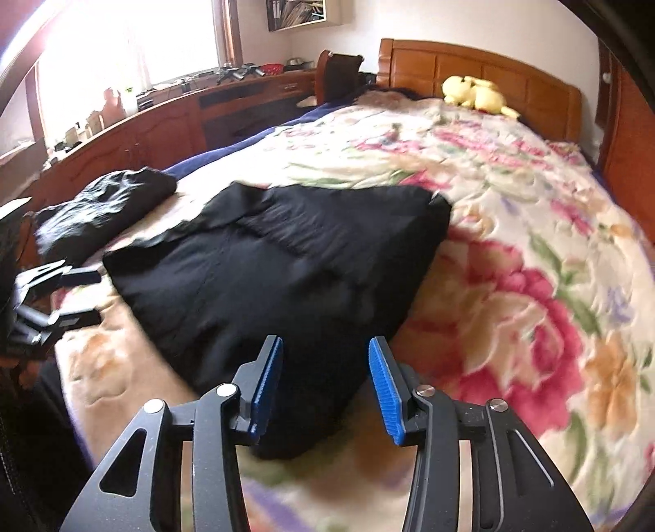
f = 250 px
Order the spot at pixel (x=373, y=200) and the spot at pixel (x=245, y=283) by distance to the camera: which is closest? the spot at pixel (x=245, y=283)
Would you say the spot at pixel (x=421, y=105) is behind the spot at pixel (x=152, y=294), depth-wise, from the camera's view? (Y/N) Y
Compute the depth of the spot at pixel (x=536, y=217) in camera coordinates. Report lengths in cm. approximately 34.8 cm
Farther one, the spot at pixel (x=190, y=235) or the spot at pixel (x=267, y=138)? the spot at pixel (x=267, y=138)
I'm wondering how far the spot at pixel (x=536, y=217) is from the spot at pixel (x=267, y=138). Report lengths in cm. approximately 76.5 cm
